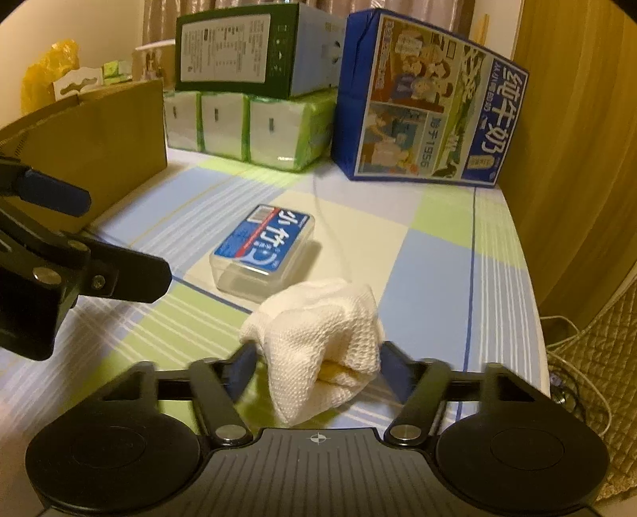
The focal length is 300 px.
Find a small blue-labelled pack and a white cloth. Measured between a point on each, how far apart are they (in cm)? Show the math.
Small blue-labelled pack: pixel (253, 264), depth ≈ 19.1 cm
White cloth: pixel (319, 336), depth ≈ 13.0 cm
Difference in the image plane ≈ 5.4 cm
Depth difference = 19.1 - 13.0 = 6.1 cm
Straight-line distance = √(difference in the image plane² + depth difference²) = √(5.4² + 6.1²) = 8.1 cm
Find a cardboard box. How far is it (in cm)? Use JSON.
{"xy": [428, 105], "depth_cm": 31.4}
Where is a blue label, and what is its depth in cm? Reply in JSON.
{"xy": [262, 241], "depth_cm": 20.9}
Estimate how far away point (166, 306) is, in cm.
19.4
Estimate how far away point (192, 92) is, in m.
0.34
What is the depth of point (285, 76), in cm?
29.1
